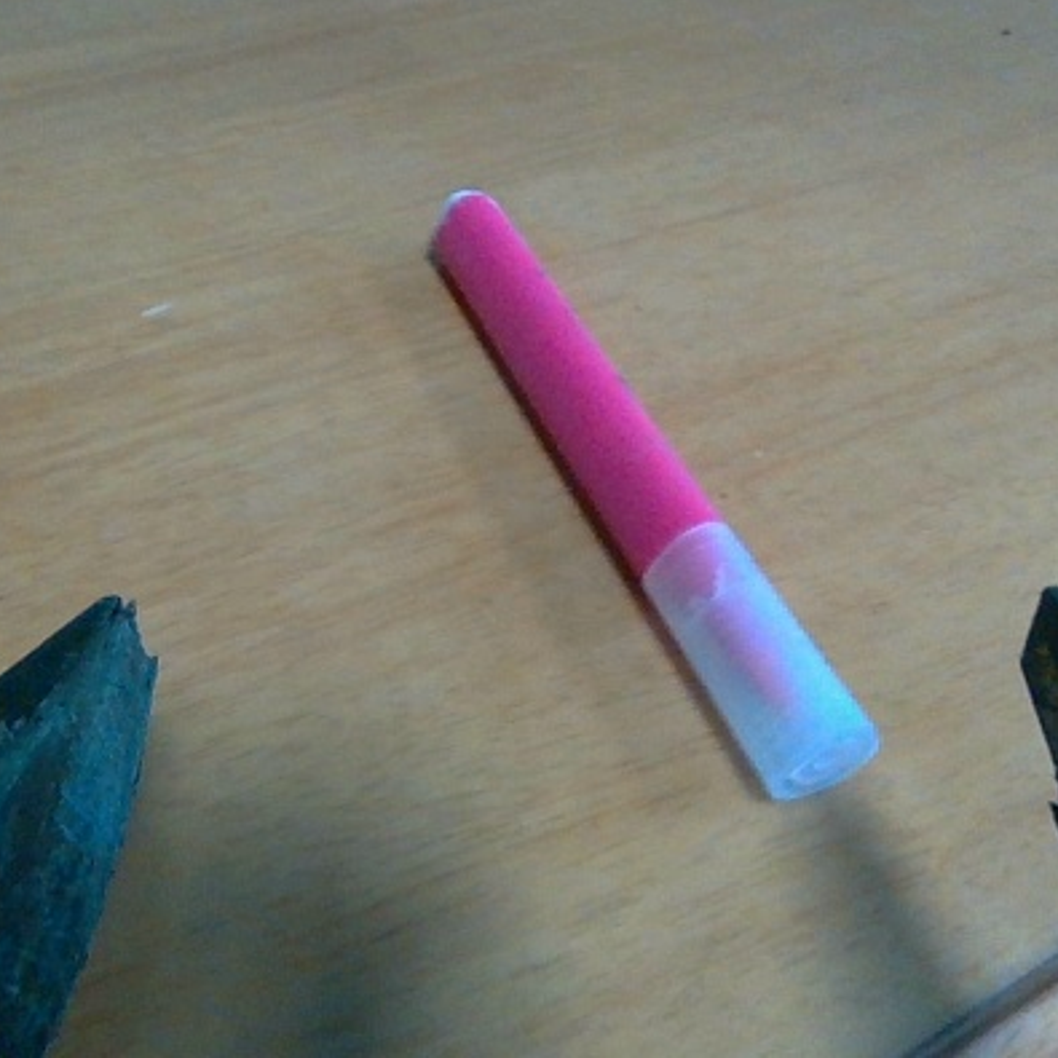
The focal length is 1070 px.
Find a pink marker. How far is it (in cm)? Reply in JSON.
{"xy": [796, 721], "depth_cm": 13.3}
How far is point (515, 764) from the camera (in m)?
0.14
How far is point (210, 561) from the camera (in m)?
0.16
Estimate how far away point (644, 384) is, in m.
0.20
